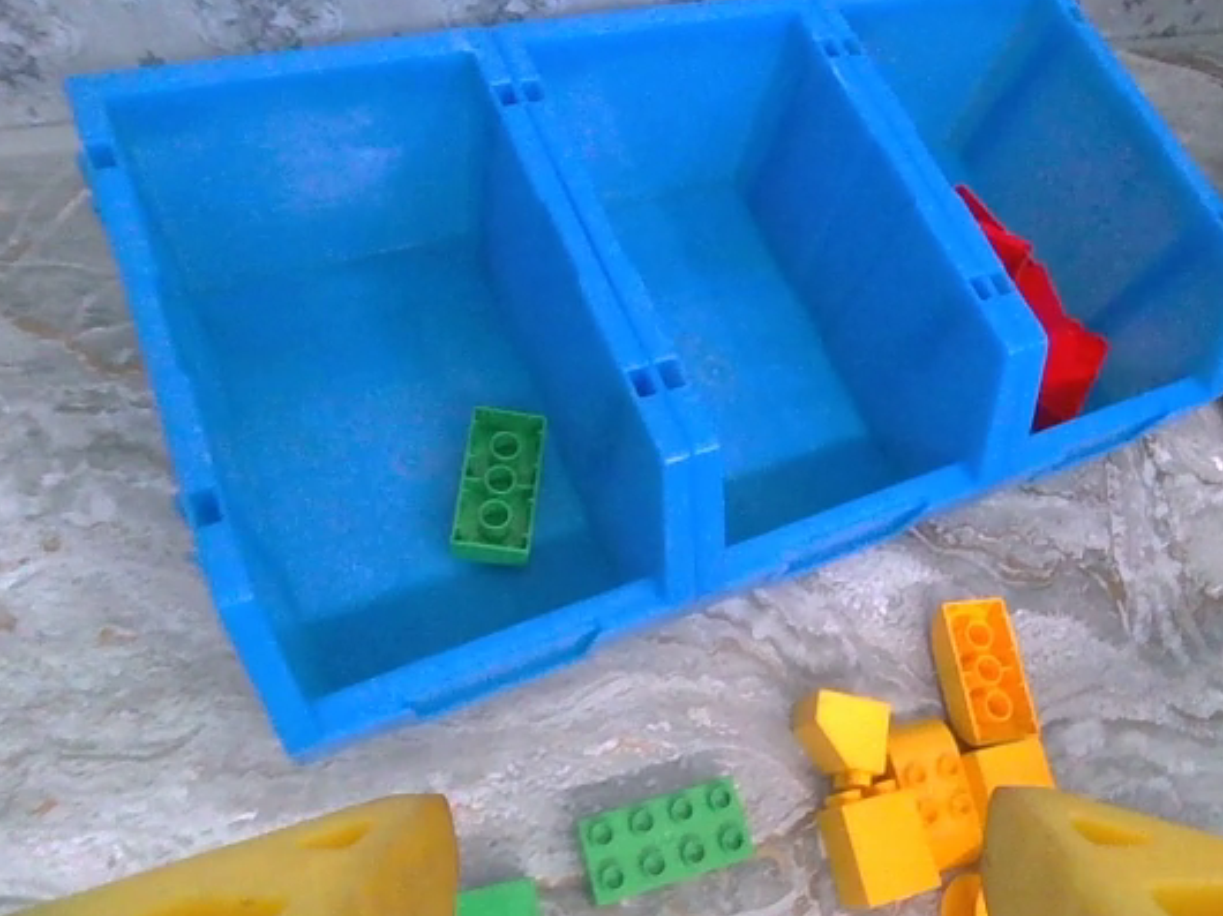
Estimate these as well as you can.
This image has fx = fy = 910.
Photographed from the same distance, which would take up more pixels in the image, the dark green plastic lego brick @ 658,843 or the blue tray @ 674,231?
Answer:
the blue tray
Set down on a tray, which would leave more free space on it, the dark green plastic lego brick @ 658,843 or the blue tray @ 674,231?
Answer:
the dark green plastic lego brick
